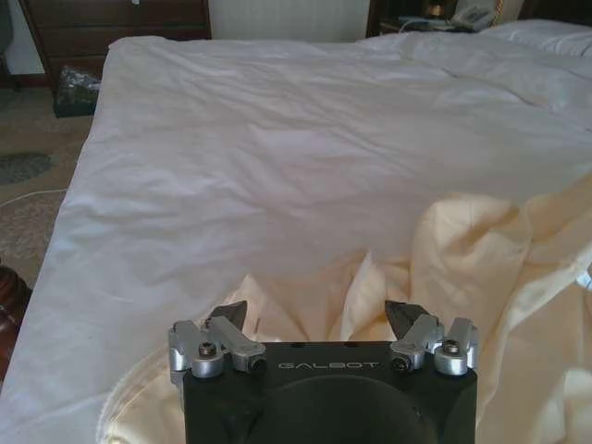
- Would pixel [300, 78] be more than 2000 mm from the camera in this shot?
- No
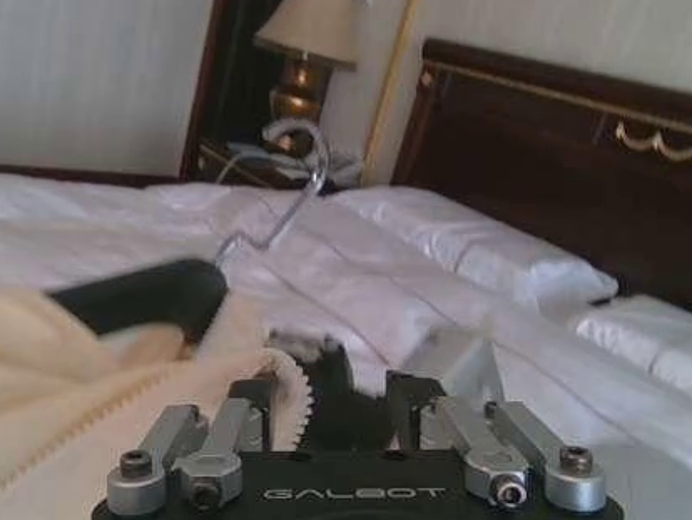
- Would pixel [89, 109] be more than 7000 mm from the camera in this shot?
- No
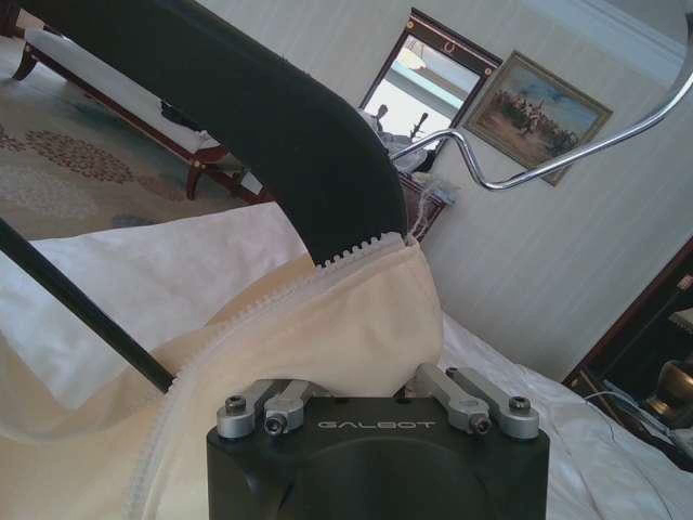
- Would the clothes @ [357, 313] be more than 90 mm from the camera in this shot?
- Yes
